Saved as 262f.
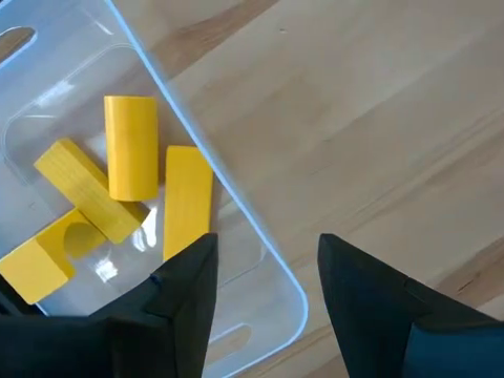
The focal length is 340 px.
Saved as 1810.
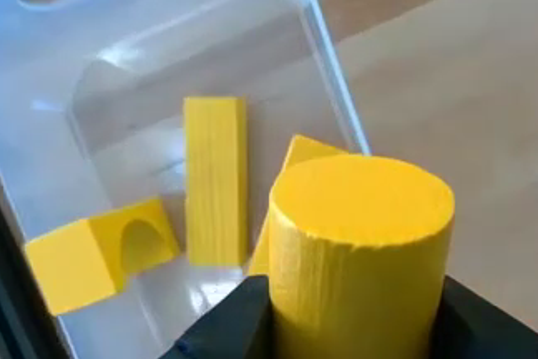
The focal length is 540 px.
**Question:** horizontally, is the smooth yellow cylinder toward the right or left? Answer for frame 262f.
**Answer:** left

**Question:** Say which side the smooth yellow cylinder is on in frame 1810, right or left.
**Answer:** right

